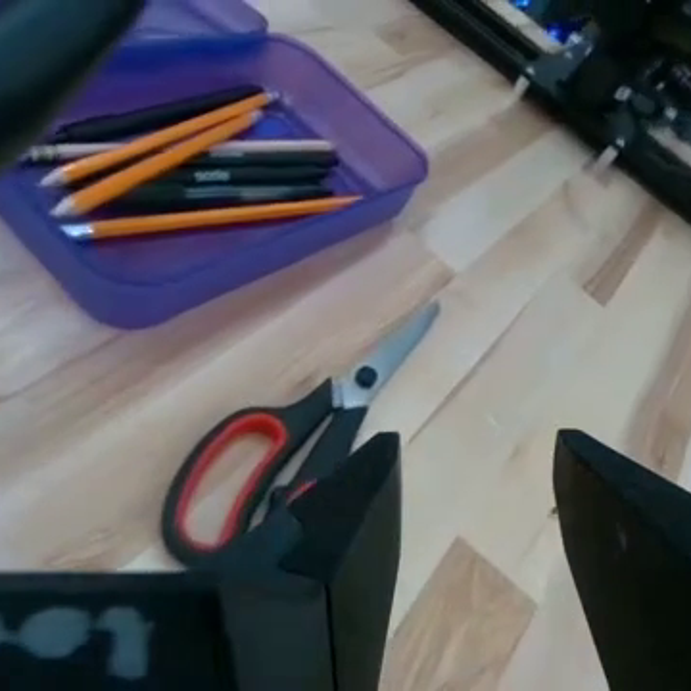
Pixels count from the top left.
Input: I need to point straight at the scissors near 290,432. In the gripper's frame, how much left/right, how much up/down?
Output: 68 mm to the left; 64 mm down
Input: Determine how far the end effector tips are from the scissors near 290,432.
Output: about 164 mm
